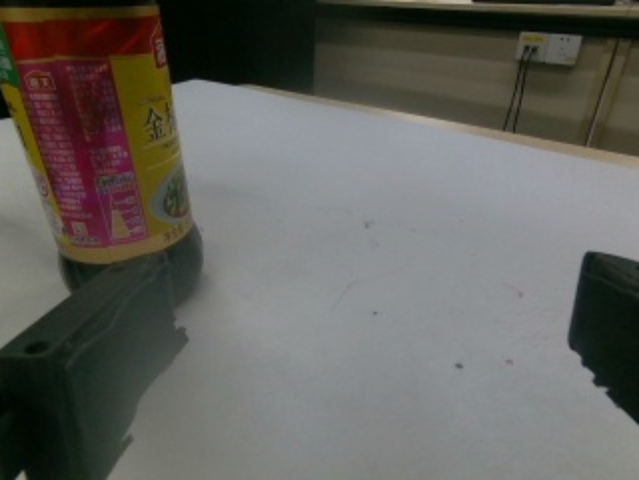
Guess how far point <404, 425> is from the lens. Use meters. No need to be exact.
0.16 meters

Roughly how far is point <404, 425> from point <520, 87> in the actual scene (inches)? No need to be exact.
59 inches

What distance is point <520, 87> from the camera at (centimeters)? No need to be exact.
140 centimeters

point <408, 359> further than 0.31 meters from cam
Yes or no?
No

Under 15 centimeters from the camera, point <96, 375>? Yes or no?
Yes

